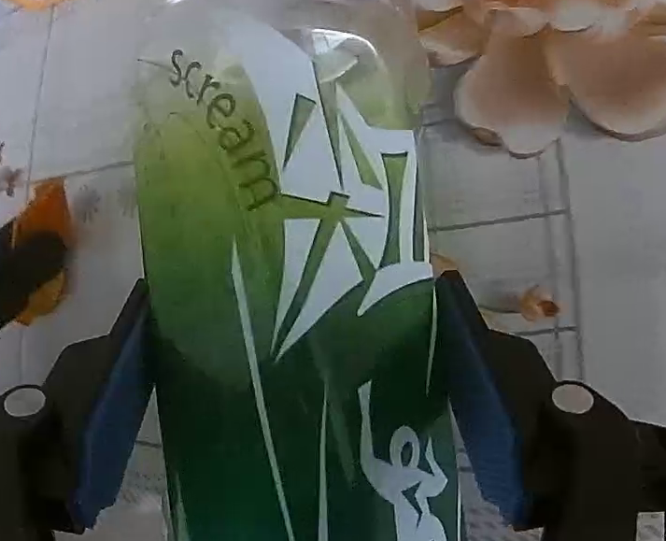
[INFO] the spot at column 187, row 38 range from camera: 4.0 in
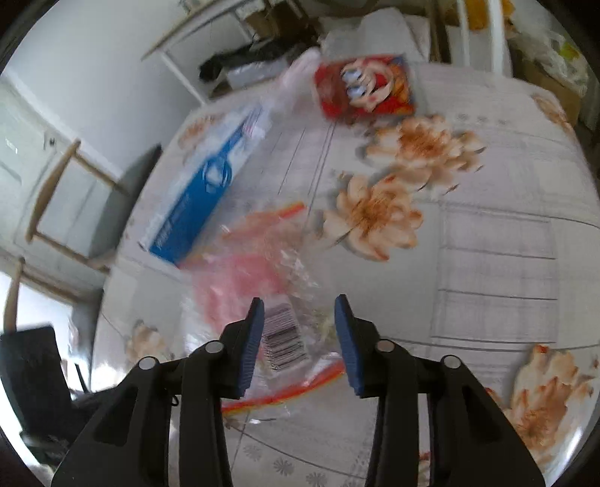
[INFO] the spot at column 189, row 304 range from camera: 7.7 in
